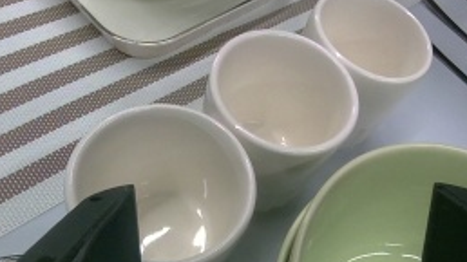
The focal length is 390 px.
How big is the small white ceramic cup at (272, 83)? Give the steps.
Physical span: about 6.5 cm
Edge pixels: (246, 33), (316, 168)
Span in pixels = sqrt((316 - 246)^2 + (168 - 33)^2) = 152 px
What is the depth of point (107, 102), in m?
0.217
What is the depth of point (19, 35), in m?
0.224
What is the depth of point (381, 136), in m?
0.252
